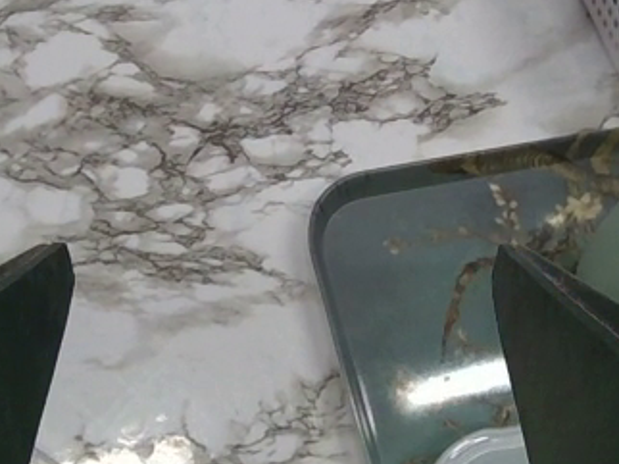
> The spot at pixel 596,461 — depth? Roughly is fine. Tell me briefly.
Somewhere near 10cm.
> Compare the depth of the spot at pixel 591,39 and the spot at pixel 166,370; which is closer to the camera? Answer in a sentence.
The spot at pixel 166,370 is nearer the lens.
> Which one is more distant from the lens: the spot at pixel 318,4 or the spot at pixel 500,426? Tell me briefly.
Probably the spot at pixel 318,4.
